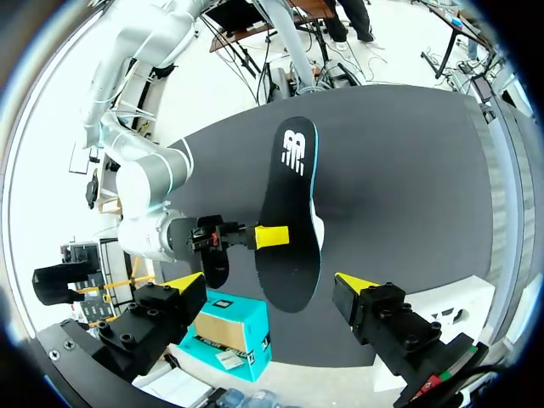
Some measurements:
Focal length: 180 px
From the camera, how far is pixel [134, 310]?
[A] 3.3 cm
[B] 5.2 cm
B
what depth is pixel [342, 334] at
[A] 44.1 cm
[B] 73.1 cm
A
Which of these is closer to the viewer: pixel [225, 142] or pixel [284, 59]?
[A] pixel [284, 59]
[B] pixel [225, 142]
B
I'm wondering how far pixel [346, 116] is from pixel [225, 142].
[A] 43.5 cm
[B] 88.3 cm
A
